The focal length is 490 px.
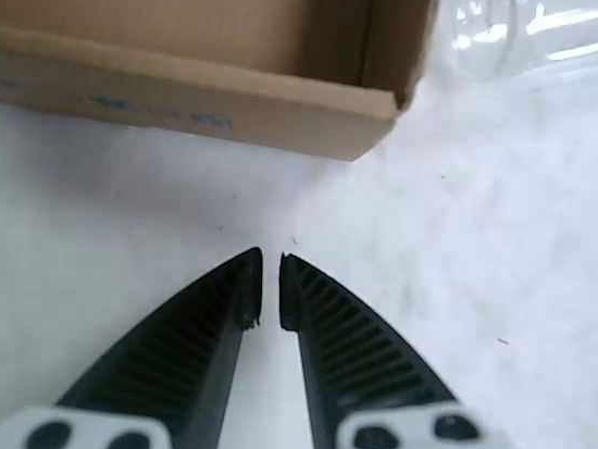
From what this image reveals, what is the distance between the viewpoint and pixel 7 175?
0.522ft

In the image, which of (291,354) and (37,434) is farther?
(291,354)

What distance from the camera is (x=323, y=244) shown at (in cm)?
16.4

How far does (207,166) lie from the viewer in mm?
163

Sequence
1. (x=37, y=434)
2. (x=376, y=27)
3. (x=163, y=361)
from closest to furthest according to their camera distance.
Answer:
(x=37, y=434)
(x=163, y=361)
(x=376, y=27)

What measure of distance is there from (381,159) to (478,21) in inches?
2.15

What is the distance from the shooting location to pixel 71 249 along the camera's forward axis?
6.27 inches

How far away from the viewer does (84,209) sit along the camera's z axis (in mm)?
160

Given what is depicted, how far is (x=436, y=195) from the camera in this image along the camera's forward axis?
166mm

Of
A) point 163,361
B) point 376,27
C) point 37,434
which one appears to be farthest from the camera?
point 376,27

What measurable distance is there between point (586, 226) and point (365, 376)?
117 millimetres

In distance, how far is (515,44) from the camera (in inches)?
6.34

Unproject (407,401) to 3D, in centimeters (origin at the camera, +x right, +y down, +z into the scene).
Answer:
(1.9, 3.1, 8.7)

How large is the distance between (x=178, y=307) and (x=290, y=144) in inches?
2.41

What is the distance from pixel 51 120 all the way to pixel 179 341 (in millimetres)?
100

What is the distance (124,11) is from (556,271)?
166 millimetres

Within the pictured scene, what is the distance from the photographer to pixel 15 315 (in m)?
0.16

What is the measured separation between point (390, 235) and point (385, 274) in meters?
0.01

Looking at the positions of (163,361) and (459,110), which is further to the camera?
(459,110)

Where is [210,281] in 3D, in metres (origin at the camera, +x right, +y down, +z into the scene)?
(-0.023, 0.014, 0.125)

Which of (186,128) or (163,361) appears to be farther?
(186,128)

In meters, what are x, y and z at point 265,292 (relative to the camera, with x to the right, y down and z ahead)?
(-0.011, 0.023, 0.164)

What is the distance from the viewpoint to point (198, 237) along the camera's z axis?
6.36 inches
